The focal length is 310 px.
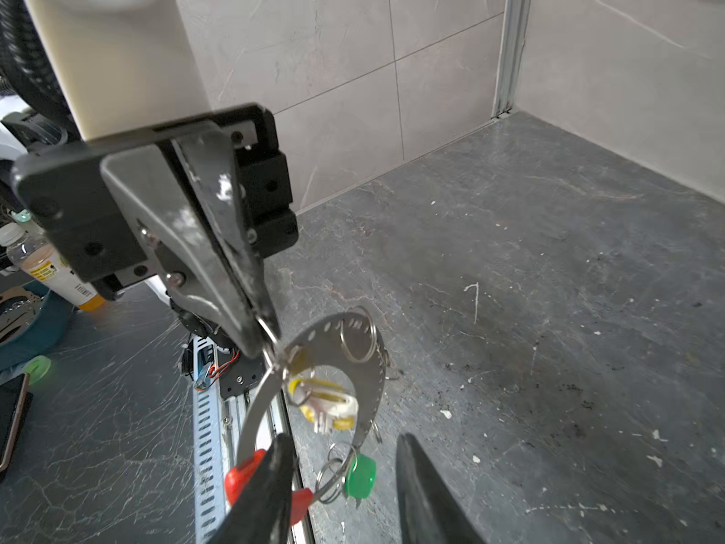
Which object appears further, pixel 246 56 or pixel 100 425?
pixel 246 56

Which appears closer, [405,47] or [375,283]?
[375,283]

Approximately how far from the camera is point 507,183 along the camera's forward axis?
0.614 meters

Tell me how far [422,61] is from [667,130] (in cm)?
45.4

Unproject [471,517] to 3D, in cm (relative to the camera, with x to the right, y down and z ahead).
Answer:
(11.0, 23.5, 31.9)

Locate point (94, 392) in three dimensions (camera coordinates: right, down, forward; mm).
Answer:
(-461, 194, 495)

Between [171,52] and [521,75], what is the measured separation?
0.863 meters

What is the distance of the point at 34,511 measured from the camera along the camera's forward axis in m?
0.394

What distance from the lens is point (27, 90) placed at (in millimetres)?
142

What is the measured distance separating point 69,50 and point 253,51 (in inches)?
22.04

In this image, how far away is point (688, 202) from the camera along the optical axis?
50.3 centimetres

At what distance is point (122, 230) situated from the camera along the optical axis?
121 millimetres

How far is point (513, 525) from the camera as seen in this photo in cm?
31.0

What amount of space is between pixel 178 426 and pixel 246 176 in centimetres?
43.7

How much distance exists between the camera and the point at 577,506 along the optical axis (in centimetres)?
31.1

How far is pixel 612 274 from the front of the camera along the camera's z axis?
0.454m

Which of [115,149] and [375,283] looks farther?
[375,283]
